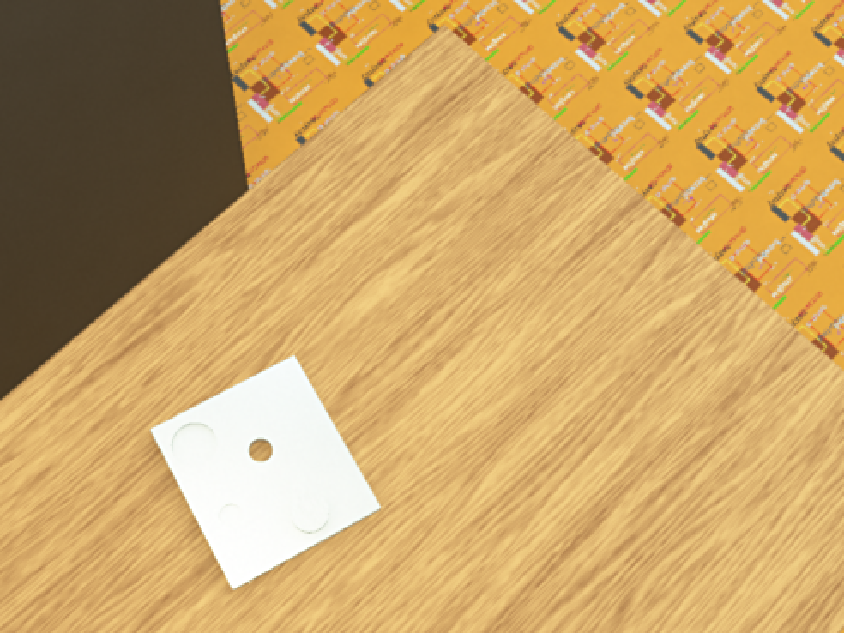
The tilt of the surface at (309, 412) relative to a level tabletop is 0 degrees.
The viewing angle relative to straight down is 22 degrees.
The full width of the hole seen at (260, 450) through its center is 0.7 inches.
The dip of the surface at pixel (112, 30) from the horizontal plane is 90 degrees.
